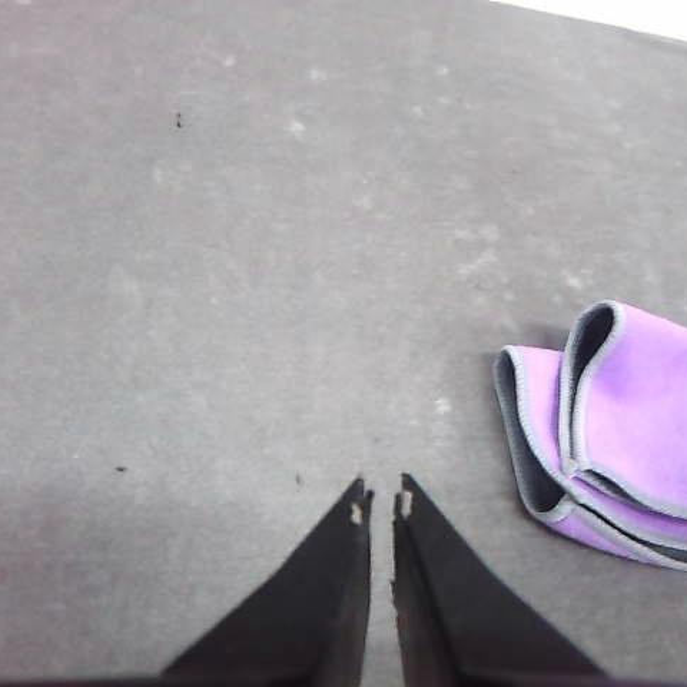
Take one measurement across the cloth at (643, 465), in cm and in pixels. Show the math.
True size ≈ 13.1 cm
Opposite edges: (595, 305), (675, 567)
Size in the image = √((675 - 595)² + (567 - 305)²) = 274 px
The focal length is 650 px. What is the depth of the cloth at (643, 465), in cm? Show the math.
Distance = focal length · true size / size in the image = 650 · 13.1 / 274 = 31.1 cm
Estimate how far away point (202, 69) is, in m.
0.47
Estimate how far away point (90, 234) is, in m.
0.35
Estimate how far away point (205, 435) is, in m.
0.29
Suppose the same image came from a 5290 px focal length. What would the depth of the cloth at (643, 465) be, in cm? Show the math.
Distance = focal length · true size / size in the image = 5290 · 13.1 / 274 = 252.9 cm
